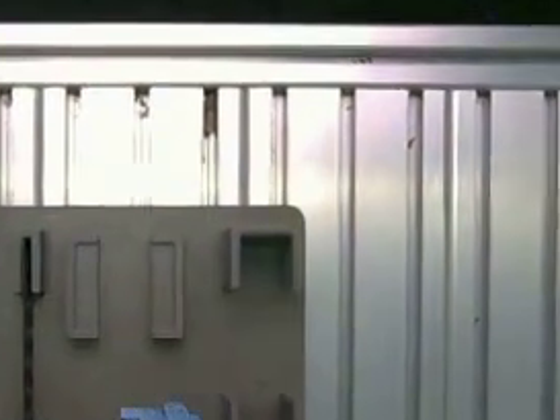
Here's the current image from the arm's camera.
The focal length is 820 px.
> Now find how far the spot at pixel (158, 306) is from the spot at pixel (111, 27).
A. 8.2 cm
B. 33.2 cm
C. 16.4 cm
D. 66.9 cm
C
> Give me the depth of the spot at pixel (257, 369).
A. 46.6 cm
B. 219.4 cm
C. 476.2 cm
D. 101.1 cm
A
> What distance separates the grey stand at (122, 337) from the camera?
A. 21.6 cm
B. 45.3 cm
B
> How long would a straight line from the grey stand at (122, 337) to the spot at pixel (548, 242) be?
A. 25.7 cm
B. 41.5 cm
C. 9.9 cm
D. 15.9 cm
A
> From this vantage point, how far off is the spot at pixel (444, 35)?
A. 51.0 cm
B. 109.5 cm
C. 23.8 cm
D. 11.1 cm
A
> Estimate the distance between the camera and the spot at pixel (111, 27).
A. 47.7 cm
B. 32.1 cm
A
> What distance is the spot at pixel (158, 306) from the camera at?
A. 45.1 cm
B. 25.6 cm
A
> Camera-to-spot at pixel (401, 210) range?
A. 31.5 cm
B. 79.1 cm
C. 125.4 cm
D. 49.9 cm
D
